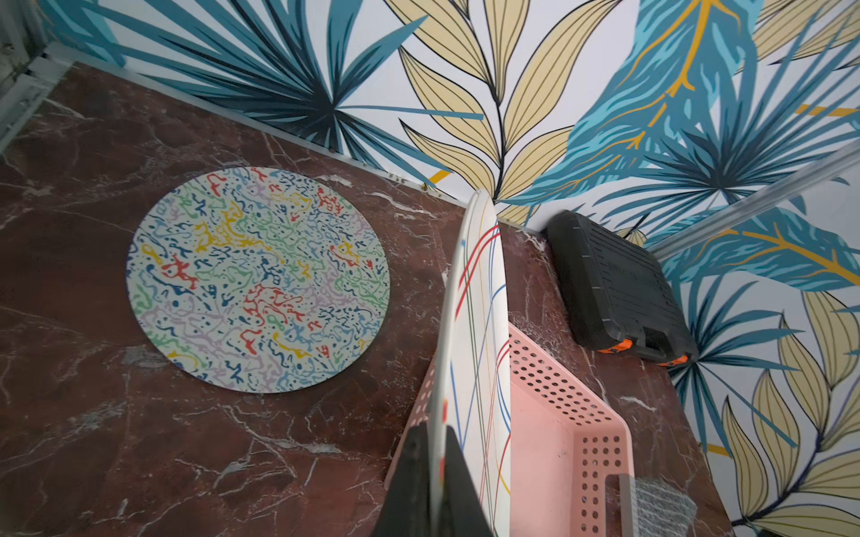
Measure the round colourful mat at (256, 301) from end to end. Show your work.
Physical span ~ 24.9 cm
Edges: (250, 392), (265, 168)
Span in pixels = sqrt((265 - 250)**2 + (392 - 168)**2) = 225 px
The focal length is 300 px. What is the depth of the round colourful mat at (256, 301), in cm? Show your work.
Depth = focal length * physical span / span in pixels = 300 * 24.9 / 225 = 33.2 cm
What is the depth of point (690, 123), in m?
0.52
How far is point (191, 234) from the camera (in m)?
0.31
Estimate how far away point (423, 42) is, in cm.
37.6
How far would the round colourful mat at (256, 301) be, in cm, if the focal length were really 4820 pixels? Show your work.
Depth = focal length * physical span / span in pixels = 4820 * 24.9 / 225 = 533.4 cm
